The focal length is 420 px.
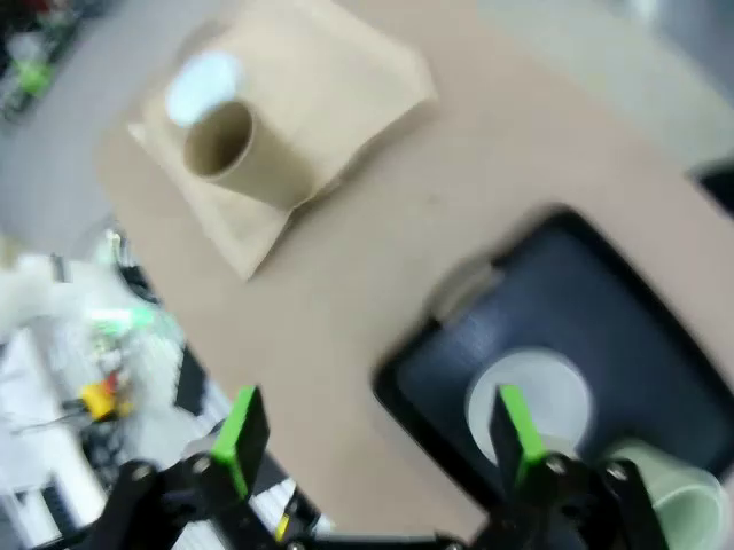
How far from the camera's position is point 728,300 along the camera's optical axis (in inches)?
13.65

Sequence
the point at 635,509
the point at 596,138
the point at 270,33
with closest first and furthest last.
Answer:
1. the point at 635,509
2. the point at 596,138
3. the point at 270,33

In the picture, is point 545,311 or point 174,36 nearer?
point 545,311

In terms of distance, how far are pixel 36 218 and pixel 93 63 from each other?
1143 mm

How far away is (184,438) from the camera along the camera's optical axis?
689 mm

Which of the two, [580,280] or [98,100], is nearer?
[580,280]

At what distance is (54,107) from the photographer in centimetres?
222.4

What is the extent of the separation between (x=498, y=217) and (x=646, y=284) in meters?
0.176

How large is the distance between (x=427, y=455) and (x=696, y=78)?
1.732m

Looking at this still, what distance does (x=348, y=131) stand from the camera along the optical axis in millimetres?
483

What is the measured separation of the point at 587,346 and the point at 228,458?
1.289 ft

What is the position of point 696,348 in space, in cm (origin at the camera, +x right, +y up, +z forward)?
(33.5, -6.5, 33.3)

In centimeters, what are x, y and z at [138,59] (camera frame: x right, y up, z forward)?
(-141.0, 136.6, 196.1)

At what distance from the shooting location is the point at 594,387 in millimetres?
383

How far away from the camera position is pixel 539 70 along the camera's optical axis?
1.443 feet

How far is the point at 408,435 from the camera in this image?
0.437 metres

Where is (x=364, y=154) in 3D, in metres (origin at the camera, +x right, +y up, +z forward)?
(-0.010, 0.160, 0.488)

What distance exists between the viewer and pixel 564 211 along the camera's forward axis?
390mm

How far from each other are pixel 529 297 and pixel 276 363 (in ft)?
0.991

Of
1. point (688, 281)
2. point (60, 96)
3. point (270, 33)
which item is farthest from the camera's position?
point (60, 96)

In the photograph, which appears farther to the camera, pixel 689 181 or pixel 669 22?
pixel 669 22

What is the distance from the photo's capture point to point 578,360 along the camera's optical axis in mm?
392

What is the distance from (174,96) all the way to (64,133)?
97.29 inches
